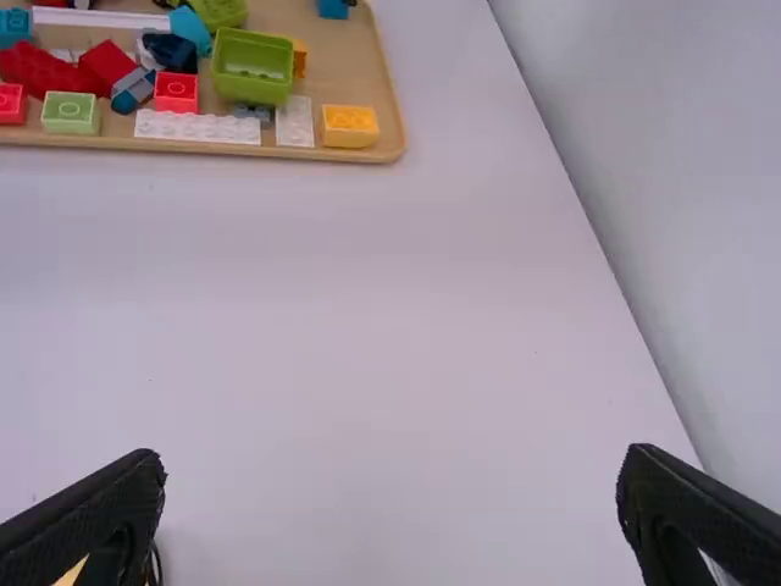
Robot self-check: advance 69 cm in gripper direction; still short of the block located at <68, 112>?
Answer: no
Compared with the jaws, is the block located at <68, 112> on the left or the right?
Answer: left
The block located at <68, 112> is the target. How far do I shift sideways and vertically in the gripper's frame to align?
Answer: 24.5 cm left, 4.3 cm up
